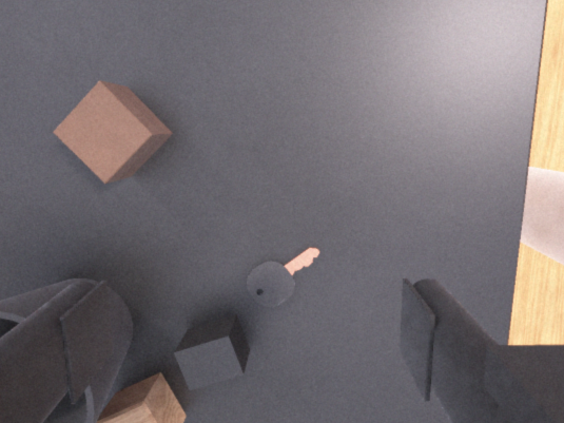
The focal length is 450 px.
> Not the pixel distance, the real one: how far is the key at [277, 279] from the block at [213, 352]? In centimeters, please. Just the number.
5.2
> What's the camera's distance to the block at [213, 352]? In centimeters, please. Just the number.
23.6
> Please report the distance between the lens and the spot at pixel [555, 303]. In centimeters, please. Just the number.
97.7
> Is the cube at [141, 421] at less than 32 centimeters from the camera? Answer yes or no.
Yes
